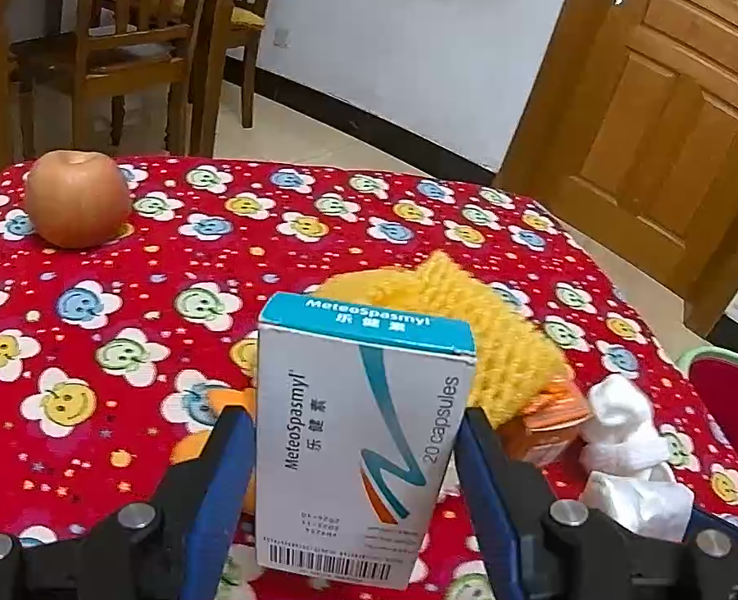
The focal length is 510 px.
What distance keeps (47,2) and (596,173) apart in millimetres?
2524

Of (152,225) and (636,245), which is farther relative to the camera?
(636,245)

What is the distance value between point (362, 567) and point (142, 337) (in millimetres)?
181

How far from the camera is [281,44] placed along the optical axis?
79.10 inches

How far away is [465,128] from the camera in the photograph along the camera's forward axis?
176.7 cm

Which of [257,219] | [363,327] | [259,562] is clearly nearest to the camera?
[363,327]

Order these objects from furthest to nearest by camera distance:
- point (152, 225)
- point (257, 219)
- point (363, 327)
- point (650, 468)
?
1. point (257, 219)
2. point (152, 225)
3. point (650, 468)
4. point (363, 327)

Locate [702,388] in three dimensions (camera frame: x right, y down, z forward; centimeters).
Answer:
(37.8, 10.1, 47.5)

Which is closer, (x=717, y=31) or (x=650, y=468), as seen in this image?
(x=650, y=468)

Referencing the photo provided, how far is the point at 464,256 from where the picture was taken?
1.335 feet

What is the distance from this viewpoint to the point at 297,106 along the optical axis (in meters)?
2.106

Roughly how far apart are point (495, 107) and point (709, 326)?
3.660 ft

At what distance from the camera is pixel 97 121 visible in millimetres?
1623

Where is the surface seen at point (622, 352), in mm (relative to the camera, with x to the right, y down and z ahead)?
(197, 41, 357)

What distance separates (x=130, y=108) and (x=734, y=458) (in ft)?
7.001

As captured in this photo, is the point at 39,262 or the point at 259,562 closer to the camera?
the point at 259,562

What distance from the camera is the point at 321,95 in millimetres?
2017

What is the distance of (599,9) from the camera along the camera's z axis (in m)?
1.418

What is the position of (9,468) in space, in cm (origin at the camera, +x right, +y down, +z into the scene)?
(-16.0, 7.6, 17.4)

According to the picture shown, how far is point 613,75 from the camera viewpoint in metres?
1.569

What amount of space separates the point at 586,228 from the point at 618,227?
0.452 ft

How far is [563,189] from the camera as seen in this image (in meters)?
1.867

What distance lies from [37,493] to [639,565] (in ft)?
0.716
